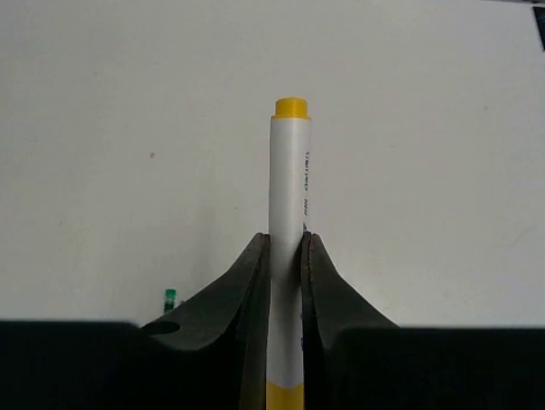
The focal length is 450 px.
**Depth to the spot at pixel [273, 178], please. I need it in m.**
Close to 0.145 meters.

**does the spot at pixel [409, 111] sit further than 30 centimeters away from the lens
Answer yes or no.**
yes

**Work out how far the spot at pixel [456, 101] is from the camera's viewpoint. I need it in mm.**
501 millimeters from the camera.

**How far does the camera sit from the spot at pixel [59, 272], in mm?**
About 420 millimeters.

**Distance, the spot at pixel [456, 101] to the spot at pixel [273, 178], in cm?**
Around 42.7 centimeters.

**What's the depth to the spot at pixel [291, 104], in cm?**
Looks like 14.3 centimeters.

